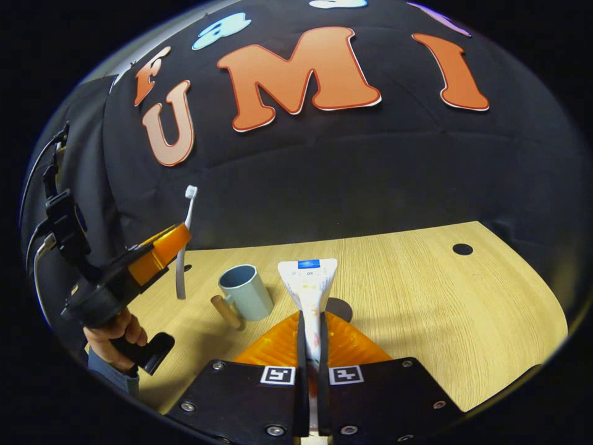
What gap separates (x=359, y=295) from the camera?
0.991ft

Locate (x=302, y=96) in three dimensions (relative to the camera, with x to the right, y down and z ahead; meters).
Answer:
(0.008, -0.312, 0.348)

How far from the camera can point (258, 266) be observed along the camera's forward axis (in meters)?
0.482

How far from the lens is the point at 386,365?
0.187ft

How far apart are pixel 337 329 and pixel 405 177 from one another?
41.1 cm

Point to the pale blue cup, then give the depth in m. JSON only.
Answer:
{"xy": [246, 291], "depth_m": 0.275}

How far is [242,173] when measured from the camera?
1.616ft

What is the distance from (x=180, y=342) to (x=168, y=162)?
590 mm

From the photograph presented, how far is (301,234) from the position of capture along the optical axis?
54.6 centimetres

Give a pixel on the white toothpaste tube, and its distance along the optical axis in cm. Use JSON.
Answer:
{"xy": [308, 281], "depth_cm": 14.3}

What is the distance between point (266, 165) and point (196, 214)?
12.69 inches

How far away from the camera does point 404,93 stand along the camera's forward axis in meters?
0.286

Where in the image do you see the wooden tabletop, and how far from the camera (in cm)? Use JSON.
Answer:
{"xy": [437, 296], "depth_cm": 23.6}

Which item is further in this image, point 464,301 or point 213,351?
point 213,351

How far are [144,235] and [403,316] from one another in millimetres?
1002

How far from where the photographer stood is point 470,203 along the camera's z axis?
367mm

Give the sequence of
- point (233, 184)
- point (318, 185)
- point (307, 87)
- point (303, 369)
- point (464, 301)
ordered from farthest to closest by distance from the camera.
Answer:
point (233, 184) > point (318, 185) > point (307, 87) > point (464, 301) > point (303, 369)

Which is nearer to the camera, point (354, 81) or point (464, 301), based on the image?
point (464, 301)

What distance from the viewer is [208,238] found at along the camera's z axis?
2.126 feet

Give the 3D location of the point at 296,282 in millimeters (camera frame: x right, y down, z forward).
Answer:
(-1, 52, 144)
